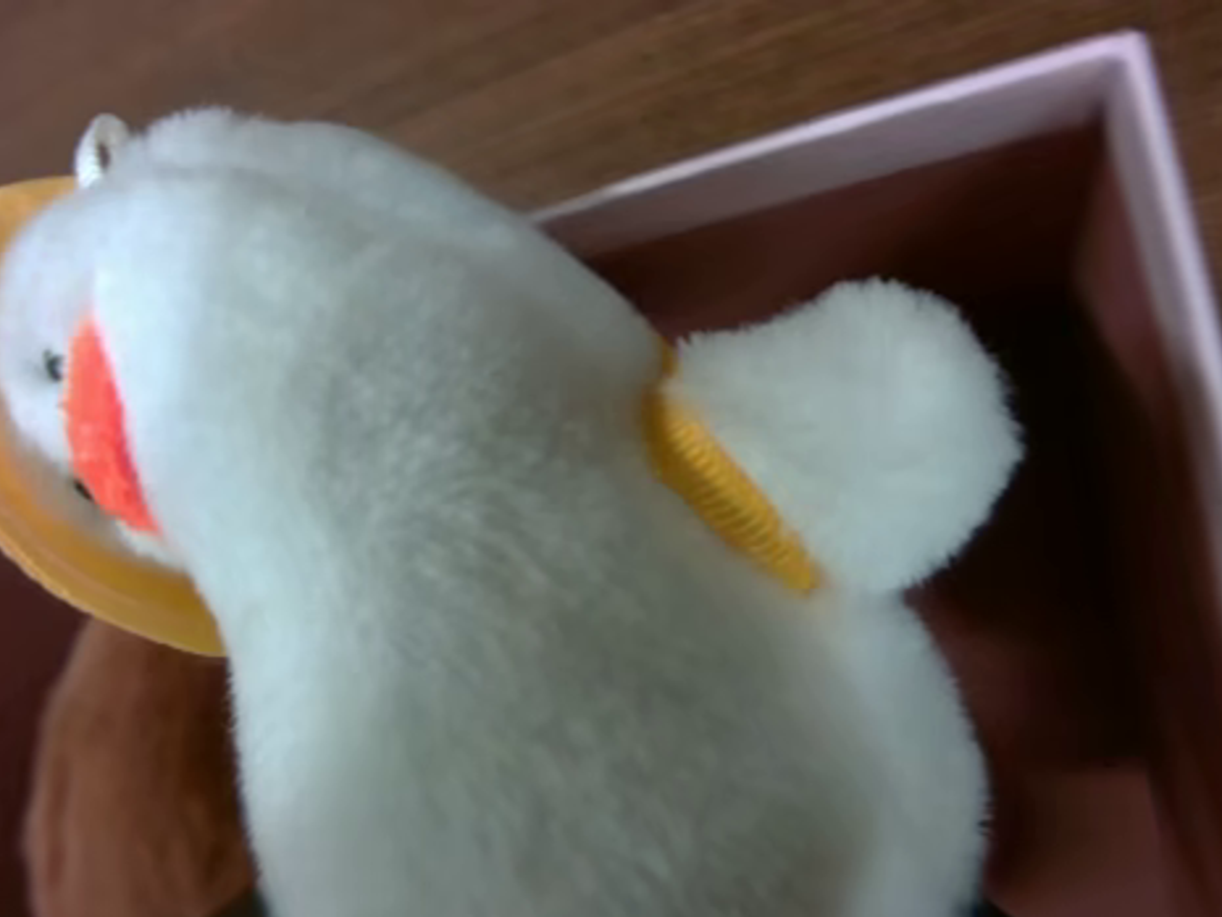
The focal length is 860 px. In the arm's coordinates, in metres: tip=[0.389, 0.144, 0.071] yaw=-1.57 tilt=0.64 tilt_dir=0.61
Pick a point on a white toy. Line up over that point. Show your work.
White toy: at (550, 539)
Spot straight below the gripper: (797, 675)
Offset right in the image ≈ 0.009 m, after correcting for the viewing angle (in raw pixels, the point is left of the landing spot)
Offset up in the image ≈ 0.027 m
Image right, in the arm's axes = (cos(yaw), sin(yaw)) = (cos(-1.57), sin(-1.57)) = (0.001, -1.000)
Image up, in the arm's axes = (-sin(yaw), cos(yaw)) = (1.000, 0.001)
Move = offset right * image right + offset up * image up = 0.009 * (0.001, -1.000) + 0.027 * (1.000, 0.001) = (0.027, -0.009) m
Goal = tip + move = (0.389, 0.144) + (0.027, -0.009) = (0.416, 0.135) m
Distance to move = sqrt(0.027^2 + (-0.009)^2) = 0.028 m
Lined up before the move (within 0.02 m)? 0.028 >= 0.02, so no
